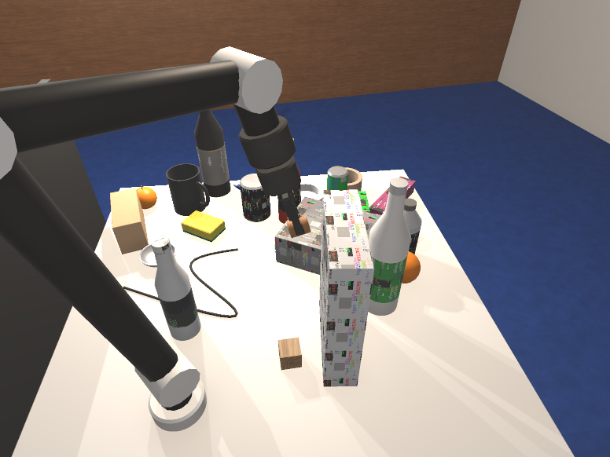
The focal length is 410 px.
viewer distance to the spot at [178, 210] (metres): 1.111
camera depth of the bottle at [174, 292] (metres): 0.721
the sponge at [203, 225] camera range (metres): 1.035
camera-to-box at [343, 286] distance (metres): 0.568
